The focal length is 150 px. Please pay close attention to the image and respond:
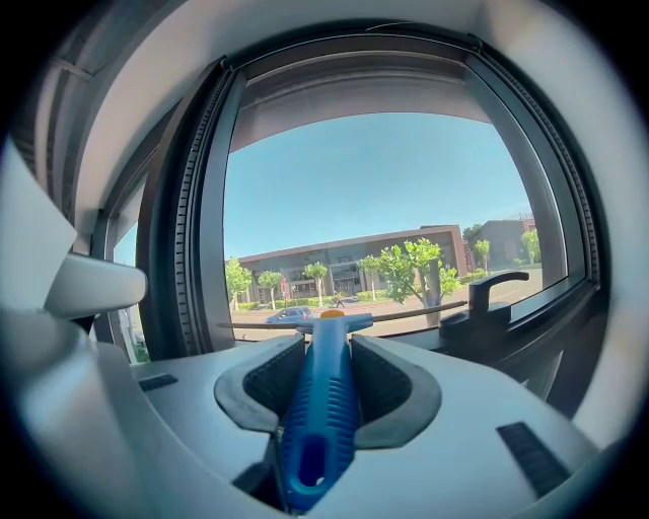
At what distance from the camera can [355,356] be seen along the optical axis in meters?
0.088

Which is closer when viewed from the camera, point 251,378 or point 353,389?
point 251,378

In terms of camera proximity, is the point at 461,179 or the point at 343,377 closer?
the point at 343,377

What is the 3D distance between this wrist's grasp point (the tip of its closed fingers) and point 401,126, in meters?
0.773

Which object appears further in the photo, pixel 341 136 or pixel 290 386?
pixel 341 136

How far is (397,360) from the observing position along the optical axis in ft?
0.201

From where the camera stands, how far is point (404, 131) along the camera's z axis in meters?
0.468

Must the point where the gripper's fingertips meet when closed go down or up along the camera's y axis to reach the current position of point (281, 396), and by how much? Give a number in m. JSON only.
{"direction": "down", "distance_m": 0.022}

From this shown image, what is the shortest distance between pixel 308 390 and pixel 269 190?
1.927 ft

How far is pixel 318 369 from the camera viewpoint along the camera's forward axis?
7.9 cm

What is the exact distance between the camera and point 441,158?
0.449m

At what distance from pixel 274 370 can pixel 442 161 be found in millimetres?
751

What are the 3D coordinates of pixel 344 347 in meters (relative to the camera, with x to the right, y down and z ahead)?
(0.011, 0.059, 0.097)

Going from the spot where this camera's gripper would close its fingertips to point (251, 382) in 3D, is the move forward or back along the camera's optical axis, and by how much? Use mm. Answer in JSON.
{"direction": "back", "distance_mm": 56}

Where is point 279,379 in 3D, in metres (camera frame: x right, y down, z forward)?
(-0.025, 0.062, 0.067)

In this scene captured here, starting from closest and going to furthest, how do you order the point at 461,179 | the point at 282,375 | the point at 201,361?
the point at 201,361 < the point at 282,375 < the point at 461,179

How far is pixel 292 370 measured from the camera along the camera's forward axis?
8.0cm

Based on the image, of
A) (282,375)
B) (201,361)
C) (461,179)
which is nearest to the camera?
(201,361)

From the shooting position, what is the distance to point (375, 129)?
47.4 cm

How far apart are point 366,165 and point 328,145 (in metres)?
0.162

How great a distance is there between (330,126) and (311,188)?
0.930ft

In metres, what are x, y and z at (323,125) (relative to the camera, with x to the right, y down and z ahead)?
(-0.015, -0.538, 0.486)

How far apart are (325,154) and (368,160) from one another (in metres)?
0.157

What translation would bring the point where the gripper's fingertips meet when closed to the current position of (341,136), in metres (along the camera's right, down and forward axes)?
(0.057, -0.524, 0.373)

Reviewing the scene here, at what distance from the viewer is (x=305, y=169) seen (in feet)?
1.619

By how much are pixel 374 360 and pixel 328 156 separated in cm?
59.5

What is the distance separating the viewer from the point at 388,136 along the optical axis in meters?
0.470
